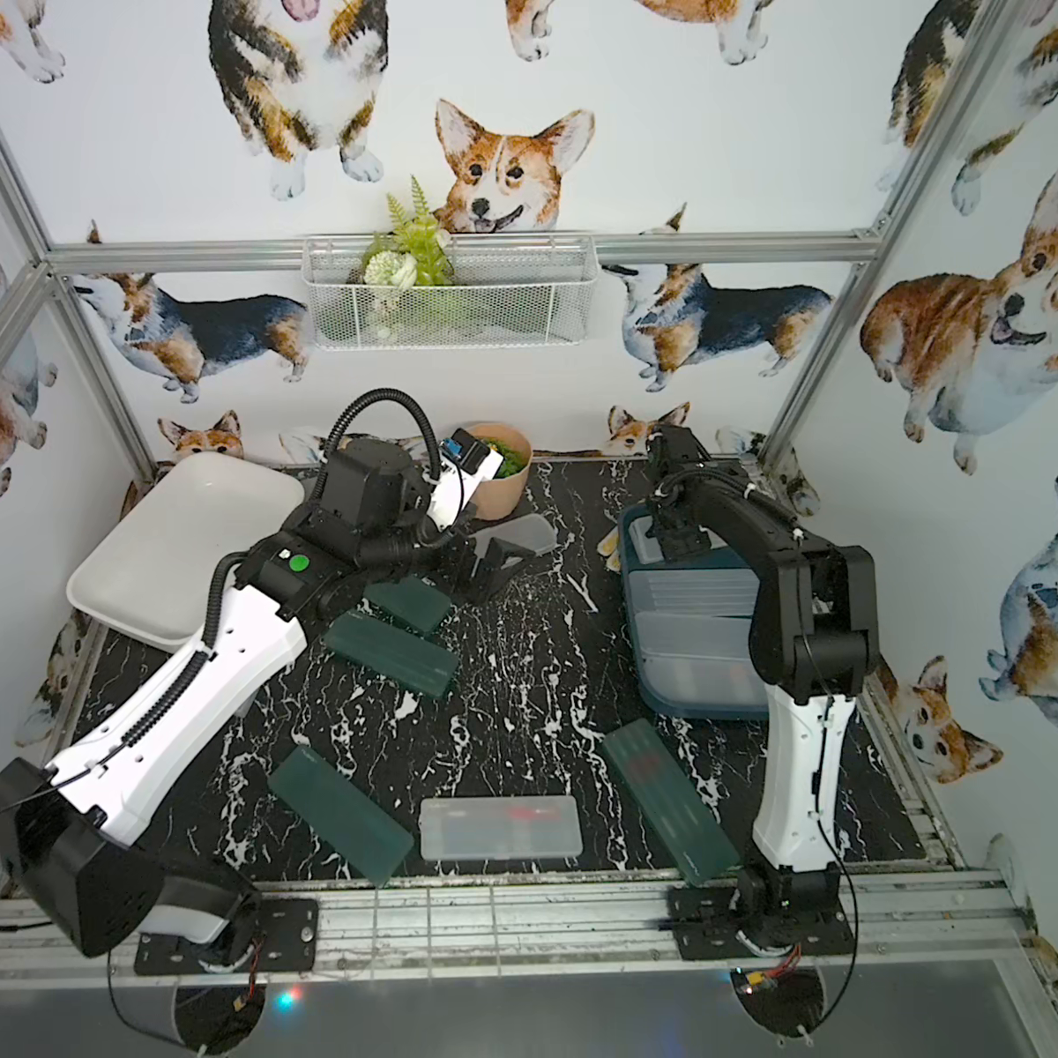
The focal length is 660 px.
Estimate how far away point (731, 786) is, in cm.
86.2
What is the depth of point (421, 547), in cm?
66.4
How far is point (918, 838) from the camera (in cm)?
82.1
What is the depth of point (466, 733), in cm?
91.0
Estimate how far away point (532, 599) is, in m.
1.05
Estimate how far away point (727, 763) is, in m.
0.88
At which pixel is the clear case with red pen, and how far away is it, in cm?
(530, 827), 82.4 cm
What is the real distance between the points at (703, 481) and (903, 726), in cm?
54.1
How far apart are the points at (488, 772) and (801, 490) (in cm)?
78.7
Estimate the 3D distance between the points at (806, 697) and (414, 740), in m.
0.49
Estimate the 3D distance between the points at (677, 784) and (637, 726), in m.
0.09
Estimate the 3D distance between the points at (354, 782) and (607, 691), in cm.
37.5
